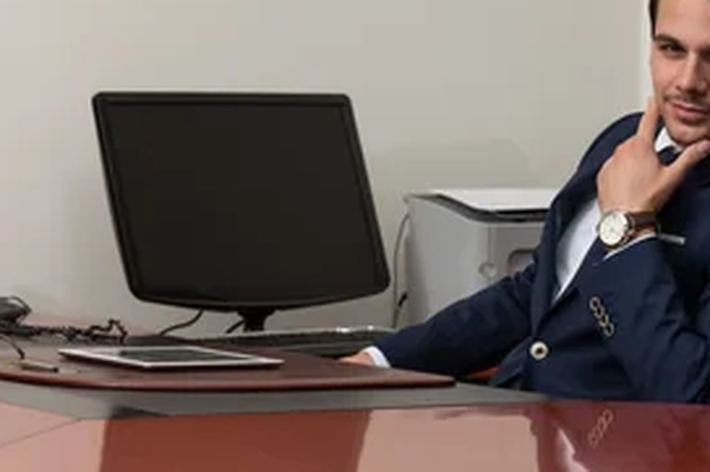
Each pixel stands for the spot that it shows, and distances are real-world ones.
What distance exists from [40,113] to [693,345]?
159 centimetres

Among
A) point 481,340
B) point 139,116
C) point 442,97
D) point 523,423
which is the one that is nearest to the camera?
point 523,423

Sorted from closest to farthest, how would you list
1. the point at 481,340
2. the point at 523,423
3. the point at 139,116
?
the point at 523,423
the point at 481,340
the point at 139,116

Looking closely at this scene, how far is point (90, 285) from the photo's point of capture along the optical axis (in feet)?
12.1

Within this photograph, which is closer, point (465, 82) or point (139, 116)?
point (139, 116)

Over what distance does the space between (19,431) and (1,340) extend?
1073mm

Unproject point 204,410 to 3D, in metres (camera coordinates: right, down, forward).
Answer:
(-0.14, 0.17, 1.85)

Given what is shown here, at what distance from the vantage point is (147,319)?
380 centimetres

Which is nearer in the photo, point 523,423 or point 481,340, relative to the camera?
point 523,423

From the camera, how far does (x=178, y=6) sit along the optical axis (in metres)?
3.78

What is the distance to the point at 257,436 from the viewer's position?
1.68m

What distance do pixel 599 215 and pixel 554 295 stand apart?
0.14 metres

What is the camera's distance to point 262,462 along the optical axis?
1.51 meters

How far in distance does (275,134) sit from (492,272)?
1.61ft

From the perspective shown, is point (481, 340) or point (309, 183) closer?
point (481, 340)

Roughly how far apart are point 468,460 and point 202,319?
233 cm

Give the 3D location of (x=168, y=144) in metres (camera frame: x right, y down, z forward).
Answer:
(-0.34, -0.17, 3.56)

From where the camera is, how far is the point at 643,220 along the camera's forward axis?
259cm

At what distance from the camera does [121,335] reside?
286 cm

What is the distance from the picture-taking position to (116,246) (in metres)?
3.70

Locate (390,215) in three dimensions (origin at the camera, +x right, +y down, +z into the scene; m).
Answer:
(0.07, -0.04, 4.11)

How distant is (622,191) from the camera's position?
263cm

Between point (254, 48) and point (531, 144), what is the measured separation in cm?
74
